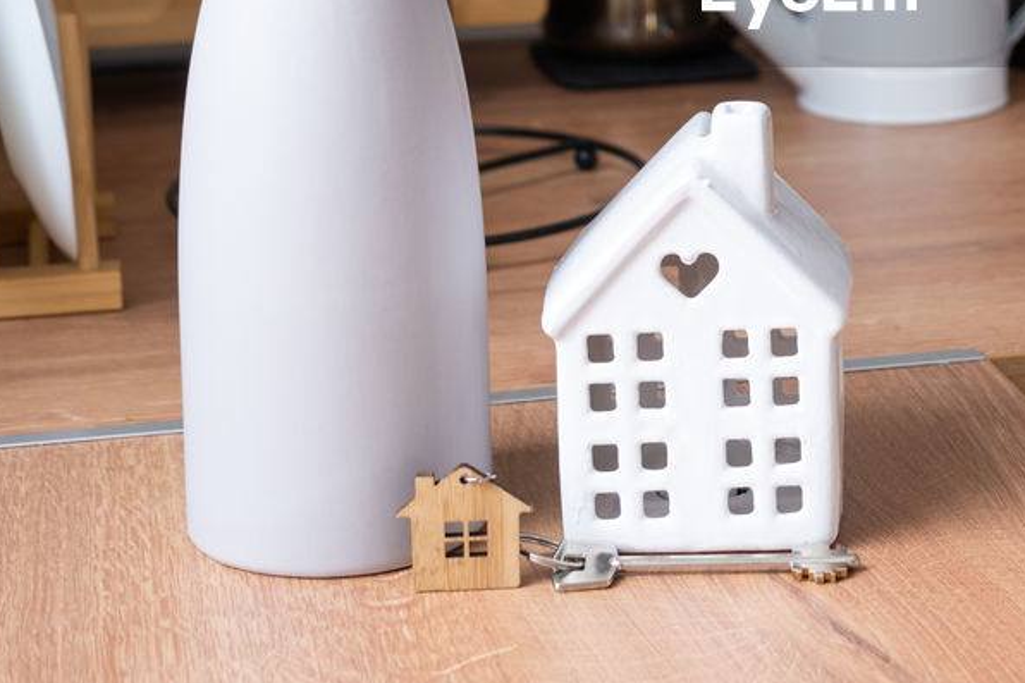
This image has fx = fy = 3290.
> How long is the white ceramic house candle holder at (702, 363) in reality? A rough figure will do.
151 mm.
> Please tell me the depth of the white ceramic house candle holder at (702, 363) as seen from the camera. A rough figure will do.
1072 mm.
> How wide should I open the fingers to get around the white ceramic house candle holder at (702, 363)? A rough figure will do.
91 mm.
